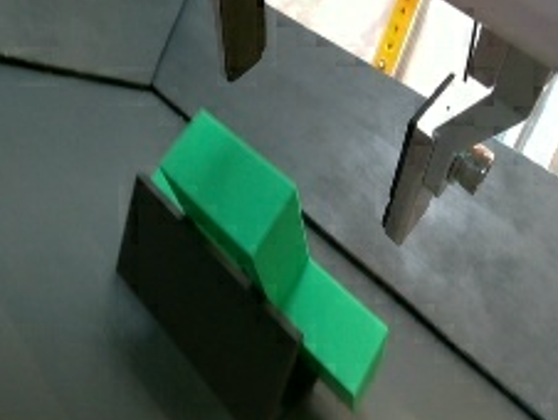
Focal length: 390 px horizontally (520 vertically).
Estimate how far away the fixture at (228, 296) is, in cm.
20.0
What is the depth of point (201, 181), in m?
0.17
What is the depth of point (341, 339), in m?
0.19
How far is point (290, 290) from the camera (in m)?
0.21
